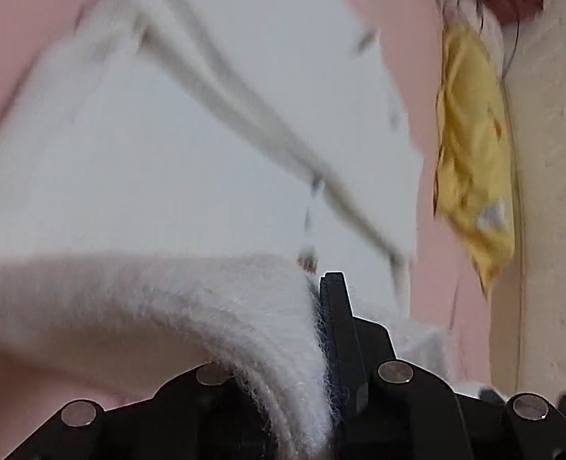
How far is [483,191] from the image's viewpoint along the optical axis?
73.7cm

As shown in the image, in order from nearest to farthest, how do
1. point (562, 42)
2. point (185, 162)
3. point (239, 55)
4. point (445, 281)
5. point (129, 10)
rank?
point (129, 10)
point (185, 162)
point (239, 55)
point (445, 281)
point (562, 42)

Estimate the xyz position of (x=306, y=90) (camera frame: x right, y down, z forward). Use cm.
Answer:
(1.9, -11.3, 34.2)

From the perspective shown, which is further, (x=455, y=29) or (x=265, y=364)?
(x=455, y=29)

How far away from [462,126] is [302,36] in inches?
22.72

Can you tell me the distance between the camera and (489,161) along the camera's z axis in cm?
76.4

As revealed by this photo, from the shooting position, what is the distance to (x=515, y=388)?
88.9 centimetres

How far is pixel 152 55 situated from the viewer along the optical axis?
207 millimetres

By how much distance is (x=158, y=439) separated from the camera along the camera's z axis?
0.066 meters

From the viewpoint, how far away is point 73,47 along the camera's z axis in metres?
0.160

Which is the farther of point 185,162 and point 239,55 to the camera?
point 239,55

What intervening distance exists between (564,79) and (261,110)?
1253mm

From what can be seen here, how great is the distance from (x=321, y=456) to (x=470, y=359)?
32.69 inches

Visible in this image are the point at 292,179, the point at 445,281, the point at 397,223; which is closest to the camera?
the point at 292,179

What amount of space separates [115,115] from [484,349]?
92.9 centimetres

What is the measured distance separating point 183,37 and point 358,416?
218 millimetres

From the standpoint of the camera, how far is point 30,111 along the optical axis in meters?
0.145

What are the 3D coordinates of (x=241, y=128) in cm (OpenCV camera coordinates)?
(-2.6, -6.3, 26.8)

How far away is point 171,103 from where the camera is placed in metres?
0.219

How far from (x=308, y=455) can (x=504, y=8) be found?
148.2cm

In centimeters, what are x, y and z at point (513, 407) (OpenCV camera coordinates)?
(4.4, 3.6, 7.1)

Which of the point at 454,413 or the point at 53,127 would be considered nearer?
the point at 454,413

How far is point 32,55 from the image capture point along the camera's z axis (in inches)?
5.87
